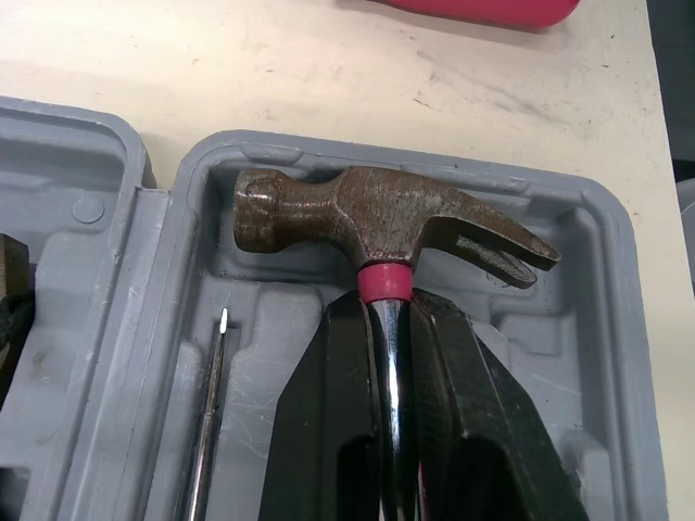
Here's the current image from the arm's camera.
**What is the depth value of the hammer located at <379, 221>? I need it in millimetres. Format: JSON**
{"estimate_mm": 97}

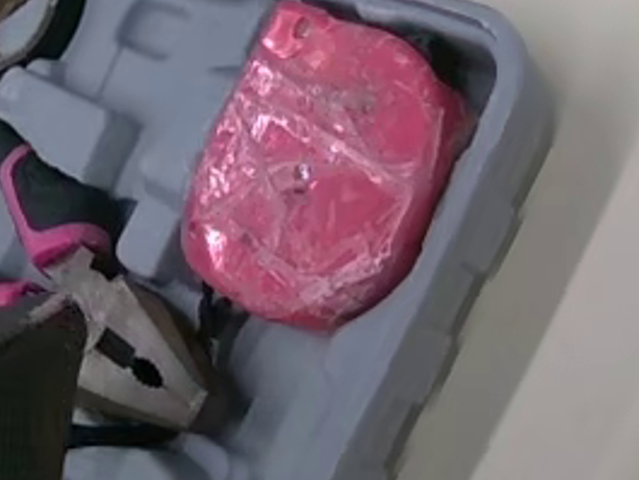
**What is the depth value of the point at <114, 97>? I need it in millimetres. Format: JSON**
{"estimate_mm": 245}

